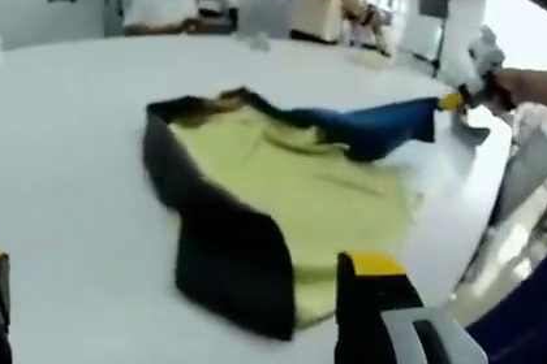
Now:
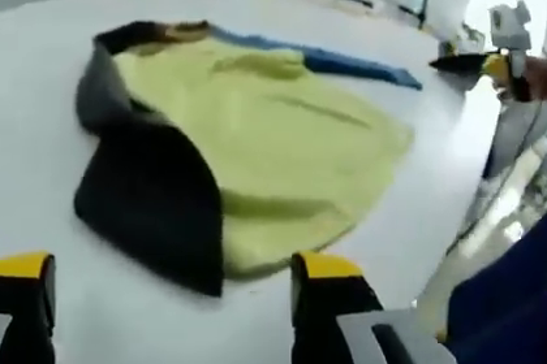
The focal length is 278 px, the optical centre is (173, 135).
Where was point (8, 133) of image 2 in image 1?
[77, 193]
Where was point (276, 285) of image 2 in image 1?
[322, 329]
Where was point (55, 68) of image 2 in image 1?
[110, 126]
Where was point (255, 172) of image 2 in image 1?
[306, 242]
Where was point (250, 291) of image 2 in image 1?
[304, 335]
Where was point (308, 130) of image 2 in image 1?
[342, 201]
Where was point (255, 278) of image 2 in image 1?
[308, 325]
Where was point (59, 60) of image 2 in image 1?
[112, 117]
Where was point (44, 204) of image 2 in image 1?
[130, 269]
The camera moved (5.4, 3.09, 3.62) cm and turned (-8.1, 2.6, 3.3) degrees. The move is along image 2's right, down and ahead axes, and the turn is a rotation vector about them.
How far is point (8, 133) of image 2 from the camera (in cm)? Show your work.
Match in image 1: (77, 193)
Lens distortion: too large to triangulate
Depth ≈ 24.6 cm
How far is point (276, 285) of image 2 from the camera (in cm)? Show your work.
Match in image 1: (322, 329)
Lens distortion: too large to triangulate
Depth ≈ 13.8 cm
